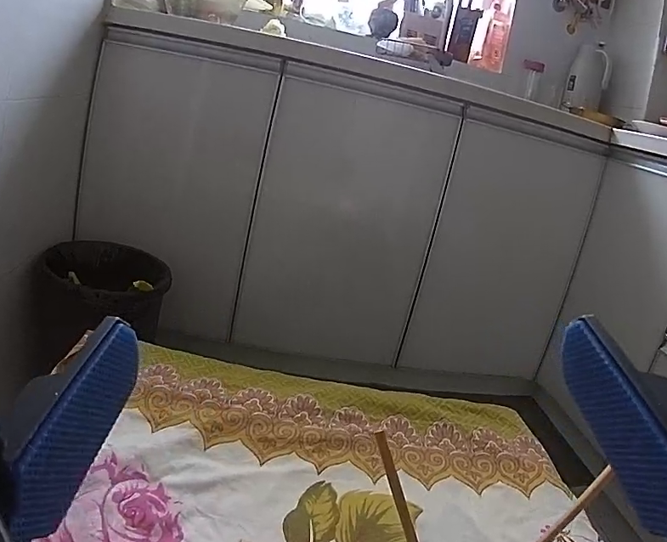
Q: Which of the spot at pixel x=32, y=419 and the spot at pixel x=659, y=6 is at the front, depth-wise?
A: spot at pixel x=32, y=419
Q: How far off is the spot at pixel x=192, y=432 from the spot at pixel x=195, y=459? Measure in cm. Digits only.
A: 3.6
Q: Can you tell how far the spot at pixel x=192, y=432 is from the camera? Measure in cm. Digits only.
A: 54.2
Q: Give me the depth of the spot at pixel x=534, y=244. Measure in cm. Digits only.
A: 122.3
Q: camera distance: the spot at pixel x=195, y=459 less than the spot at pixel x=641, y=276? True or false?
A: True.
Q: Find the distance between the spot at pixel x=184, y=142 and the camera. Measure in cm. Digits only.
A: 105.9
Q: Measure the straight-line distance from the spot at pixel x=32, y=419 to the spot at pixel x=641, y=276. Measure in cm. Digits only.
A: 116.9
